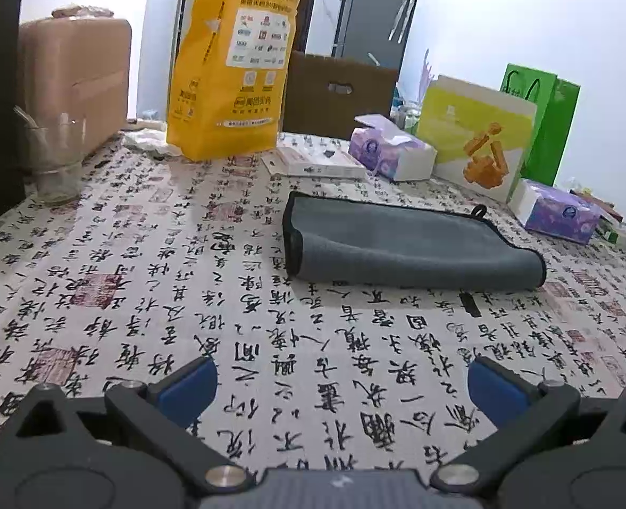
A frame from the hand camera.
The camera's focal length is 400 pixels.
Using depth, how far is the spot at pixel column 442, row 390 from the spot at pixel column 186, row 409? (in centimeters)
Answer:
About 21.4 centimeters, straight-line.
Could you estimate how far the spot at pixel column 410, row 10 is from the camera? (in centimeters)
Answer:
Somewhere near 276.3 centimeters.
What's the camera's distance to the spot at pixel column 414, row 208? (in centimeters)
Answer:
55.1 centimeters or so.
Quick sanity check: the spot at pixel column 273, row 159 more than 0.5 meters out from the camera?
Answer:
yes
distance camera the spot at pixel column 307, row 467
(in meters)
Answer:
That's 0.206 meters.
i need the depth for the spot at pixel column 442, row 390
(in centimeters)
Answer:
27.2 centimeters, roughly.
